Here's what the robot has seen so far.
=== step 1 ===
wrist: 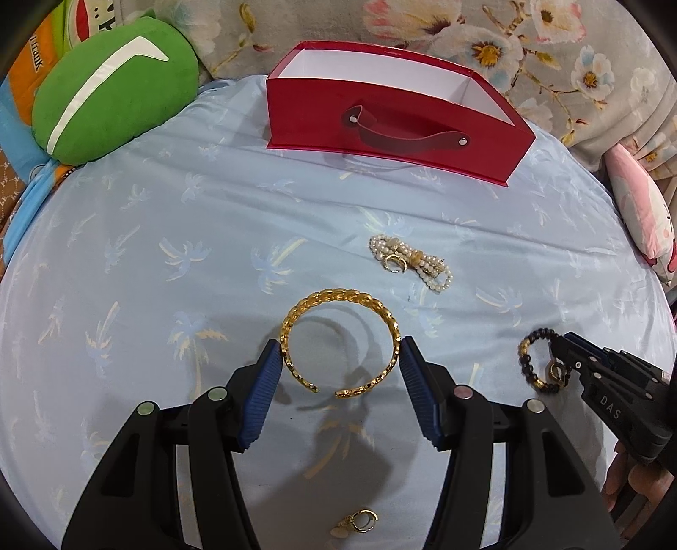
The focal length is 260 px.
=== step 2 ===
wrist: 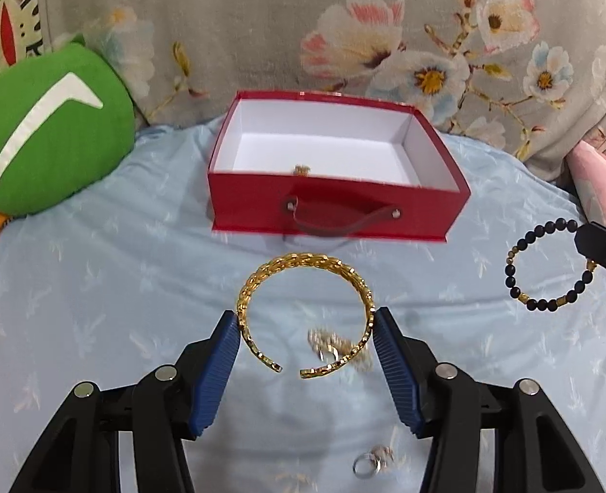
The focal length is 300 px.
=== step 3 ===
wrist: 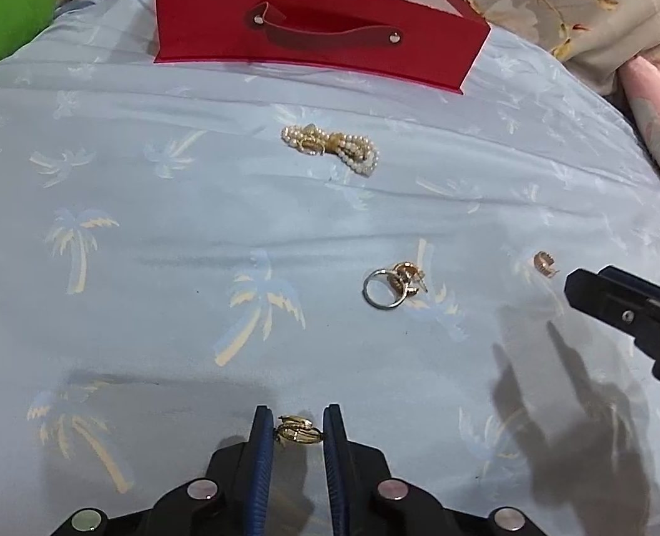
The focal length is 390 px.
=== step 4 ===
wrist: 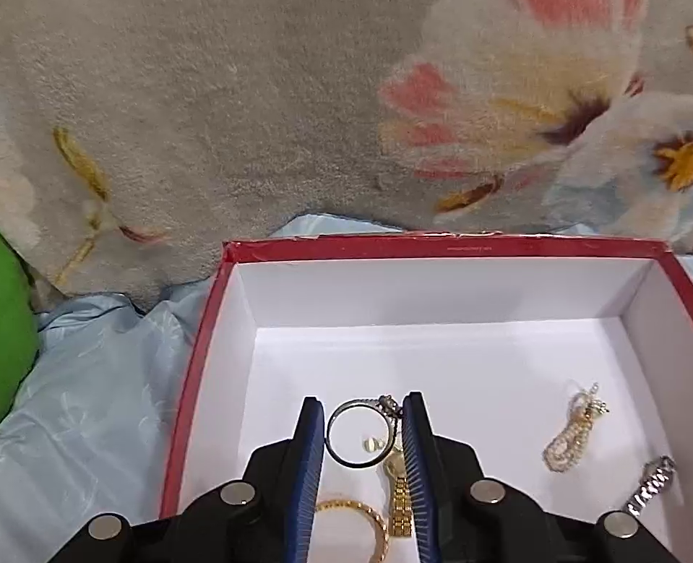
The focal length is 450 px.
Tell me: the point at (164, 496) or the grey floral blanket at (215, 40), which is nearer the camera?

point at (164, 496)

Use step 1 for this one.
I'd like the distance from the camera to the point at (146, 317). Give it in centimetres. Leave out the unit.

14.6

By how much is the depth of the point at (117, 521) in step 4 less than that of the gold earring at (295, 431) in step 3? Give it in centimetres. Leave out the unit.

6.2

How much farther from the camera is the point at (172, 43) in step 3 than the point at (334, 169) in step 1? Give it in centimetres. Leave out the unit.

4.9

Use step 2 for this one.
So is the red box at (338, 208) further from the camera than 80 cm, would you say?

No

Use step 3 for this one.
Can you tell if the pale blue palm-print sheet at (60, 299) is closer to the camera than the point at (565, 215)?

Yes

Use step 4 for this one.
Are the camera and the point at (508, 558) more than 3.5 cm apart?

Yes

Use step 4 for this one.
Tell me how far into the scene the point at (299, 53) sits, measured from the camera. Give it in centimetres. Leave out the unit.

24.0

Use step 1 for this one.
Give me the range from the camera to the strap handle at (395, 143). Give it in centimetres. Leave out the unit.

23.9

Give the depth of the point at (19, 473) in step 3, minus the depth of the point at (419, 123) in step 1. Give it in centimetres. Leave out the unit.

-14.8

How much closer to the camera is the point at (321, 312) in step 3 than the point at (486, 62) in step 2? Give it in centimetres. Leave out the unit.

26.4

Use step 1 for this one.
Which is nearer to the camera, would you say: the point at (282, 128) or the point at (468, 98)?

point at (282, 128)

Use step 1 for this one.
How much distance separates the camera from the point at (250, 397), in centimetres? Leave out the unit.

7.5

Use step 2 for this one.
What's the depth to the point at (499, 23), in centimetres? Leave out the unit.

35.4

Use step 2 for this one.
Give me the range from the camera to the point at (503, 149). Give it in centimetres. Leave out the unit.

60.3

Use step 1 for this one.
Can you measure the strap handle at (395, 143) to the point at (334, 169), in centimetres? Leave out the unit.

6.9

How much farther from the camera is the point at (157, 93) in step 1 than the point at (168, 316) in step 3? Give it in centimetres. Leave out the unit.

13.7

